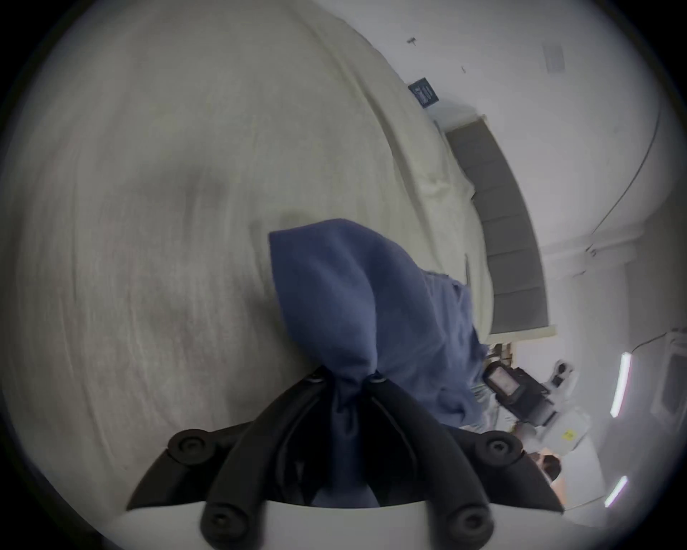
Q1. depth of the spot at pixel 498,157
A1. About 70.3 cm.

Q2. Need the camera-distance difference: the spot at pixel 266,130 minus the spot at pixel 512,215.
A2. About -57.4 cm.

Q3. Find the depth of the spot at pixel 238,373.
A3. About 6.5 cm.

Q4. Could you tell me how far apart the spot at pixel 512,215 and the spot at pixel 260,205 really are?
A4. About 98.7 cm.

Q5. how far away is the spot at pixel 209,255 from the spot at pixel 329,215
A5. About 7.2 cm.

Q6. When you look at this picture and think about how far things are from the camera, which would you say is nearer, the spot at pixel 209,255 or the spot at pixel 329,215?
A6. The spot at pixel 209,255.

